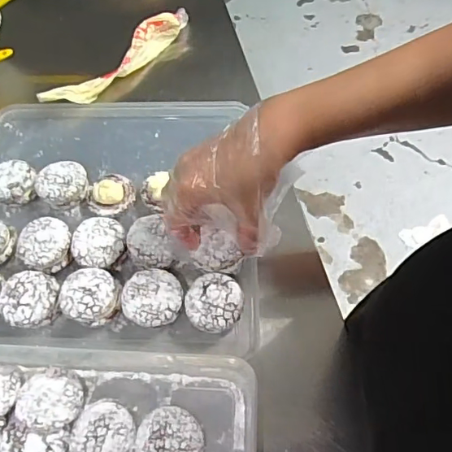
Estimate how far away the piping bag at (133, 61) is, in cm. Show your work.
Edges: (50, 102), (185, 9)
True span ≈ 20.1 cm
Span in pixels = sqrt((185 - 50)^2 + (102 - 9)^2) = 164 px
Focal length ≈ 480 px
Distance from the camera = focal length * true span / span in pixels = 480 * 20.1 / 164 = 58.8 cm
